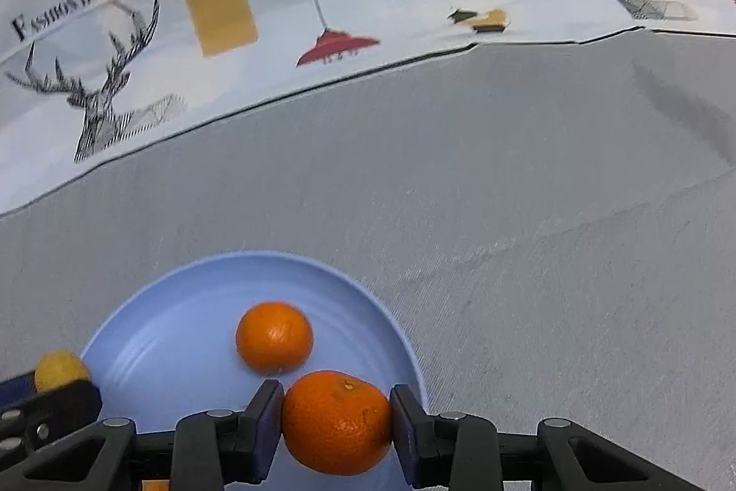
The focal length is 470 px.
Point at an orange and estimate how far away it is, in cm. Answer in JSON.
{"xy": [336, 419], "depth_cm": 12.4}
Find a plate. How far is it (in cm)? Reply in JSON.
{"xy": [164, 360], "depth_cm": 26.1}
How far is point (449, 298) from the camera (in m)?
0.255
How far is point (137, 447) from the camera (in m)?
0.085
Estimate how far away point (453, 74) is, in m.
0.360
